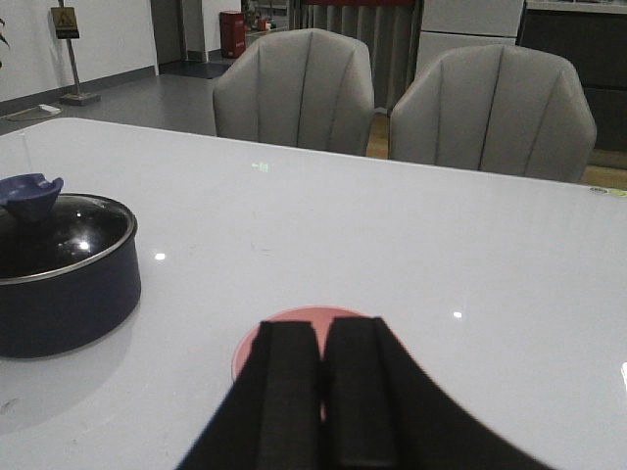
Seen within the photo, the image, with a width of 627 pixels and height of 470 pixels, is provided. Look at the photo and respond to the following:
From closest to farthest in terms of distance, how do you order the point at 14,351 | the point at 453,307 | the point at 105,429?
the point at 105,429
the point at 14,351
the point at 453,307

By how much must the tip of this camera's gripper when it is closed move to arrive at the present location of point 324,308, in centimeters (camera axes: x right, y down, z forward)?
(0.9, 4.4, 31.0)

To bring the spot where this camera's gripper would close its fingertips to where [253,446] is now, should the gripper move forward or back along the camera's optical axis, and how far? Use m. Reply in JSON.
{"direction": "back", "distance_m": 0.045}

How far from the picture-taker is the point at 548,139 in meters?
1.165

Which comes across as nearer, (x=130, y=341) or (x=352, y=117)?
(x=130, y=341)

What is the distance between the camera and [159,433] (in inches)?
14.57

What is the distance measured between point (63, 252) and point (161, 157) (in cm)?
50.7

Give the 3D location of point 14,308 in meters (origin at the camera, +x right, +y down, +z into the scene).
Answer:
(-0.245, 0.071, 0.402)

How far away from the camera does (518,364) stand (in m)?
0.447

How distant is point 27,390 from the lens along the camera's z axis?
403 mm

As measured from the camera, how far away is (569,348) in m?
0.469

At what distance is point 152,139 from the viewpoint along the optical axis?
0.992m

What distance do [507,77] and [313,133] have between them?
54.4cm

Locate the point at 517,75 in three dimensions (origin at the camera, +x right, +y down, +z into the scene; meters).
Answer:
(0.518, -0.370, 1.218)

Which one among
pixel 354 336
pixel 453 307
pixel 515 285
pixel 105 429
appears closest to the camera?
pixel 354 336

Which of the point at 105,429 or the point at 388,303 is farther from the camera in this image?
the point at 388,303

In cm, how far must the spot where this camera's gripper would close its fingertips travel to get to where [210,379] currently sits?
33.2

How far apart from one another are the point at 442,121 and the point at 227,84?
0.608 meters

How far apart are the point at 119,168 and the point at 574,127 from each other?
3.211 ft

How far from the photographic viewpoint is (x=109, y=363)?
0.432m

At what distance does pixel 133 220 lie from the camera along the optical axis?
1.586ft

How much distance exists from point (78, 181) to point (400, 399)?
2.695ft

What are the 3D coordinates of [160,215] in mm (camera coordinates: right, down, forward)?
(-215, -11, 690)

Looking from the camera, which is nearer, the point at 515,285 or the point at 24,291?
the point at 24,291

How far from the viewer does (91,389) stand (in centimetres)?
40.6

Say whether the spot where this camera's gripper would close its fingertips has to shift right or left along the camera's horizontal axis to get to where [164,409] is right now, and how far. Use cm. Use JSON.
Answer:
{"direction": "left", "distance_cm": 12.0}

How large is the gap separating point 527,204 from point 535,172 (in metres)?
0.496
